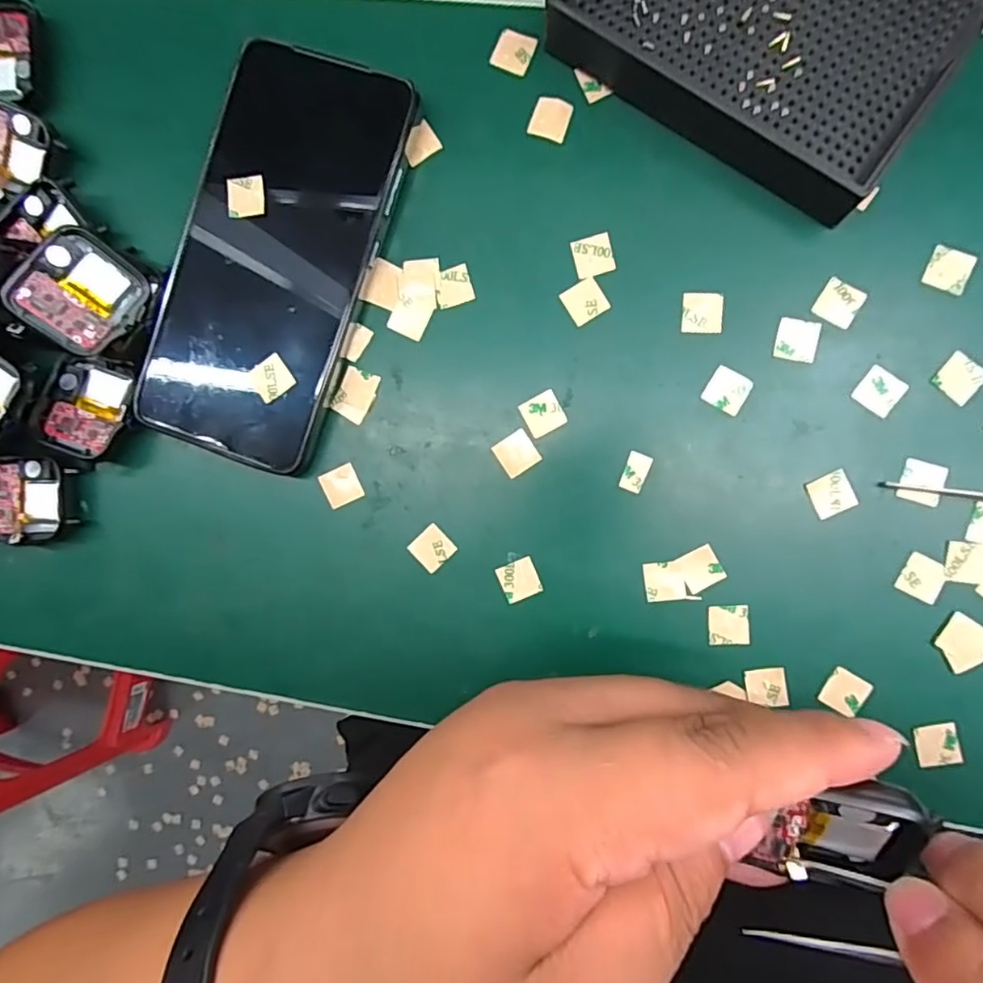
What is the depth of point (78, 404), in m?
0.239
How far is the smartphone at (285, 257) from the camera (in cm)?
23.9
